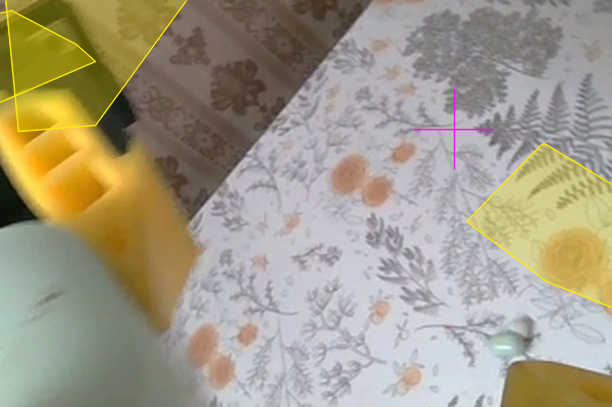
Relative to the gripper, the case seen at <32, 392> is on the left.
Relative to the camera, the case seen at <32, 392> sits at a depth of 3.9 inches.
